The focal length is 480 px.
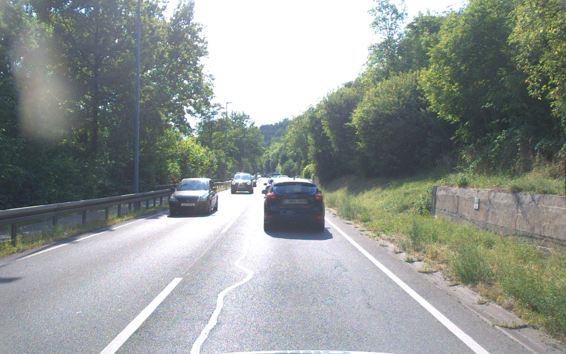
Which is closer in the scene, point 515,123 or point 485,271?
point 485,271

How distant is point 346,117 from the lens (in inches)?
1364

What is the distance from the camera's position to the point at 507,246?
9.17 m

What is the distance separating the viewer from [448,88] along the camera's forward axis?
1966 centimetres

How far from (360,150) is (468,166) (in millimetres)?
13222

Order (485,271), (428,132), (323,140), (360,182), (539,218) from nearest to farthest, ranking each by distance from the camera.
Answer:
(485,271) → (539,218) → (428,132) → (360,182) → (323,140)

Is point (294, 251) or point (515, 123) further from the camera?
point (515, 123)

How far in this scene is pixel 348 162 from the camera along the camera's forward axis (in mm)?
38246

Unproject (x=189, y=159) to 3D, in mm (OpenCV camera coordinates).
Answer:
(-10120, -1447, 49026)

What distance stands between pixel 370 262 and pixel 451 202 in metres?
5.68

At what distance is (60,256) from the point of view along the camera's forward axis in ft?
30.1

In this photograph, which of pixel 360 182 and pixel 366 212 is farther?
pixel 360 182

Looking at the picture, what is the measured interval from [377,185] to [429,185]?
350 inches

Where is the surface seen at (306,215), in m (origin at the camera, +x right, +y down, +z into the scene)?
(0.51, 1.08, 13.07)

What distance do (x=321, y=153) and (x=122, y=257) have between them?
1502 inches

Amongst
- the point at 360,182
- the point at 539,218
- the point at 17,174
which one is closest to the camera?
the point at 539,218

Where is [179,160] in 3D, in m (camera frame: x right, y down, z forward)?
(-10.62, -1.25, 46.88)

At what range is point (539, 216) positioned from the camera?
8.88 meters

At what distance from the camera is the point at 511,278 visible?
240 inches

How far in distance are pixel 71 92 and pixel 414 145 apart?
20.4 meters

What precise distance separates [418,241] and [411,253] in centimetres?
95

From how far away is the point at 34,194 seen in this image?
61.9 feet

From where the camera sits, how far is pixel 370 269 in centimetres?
804
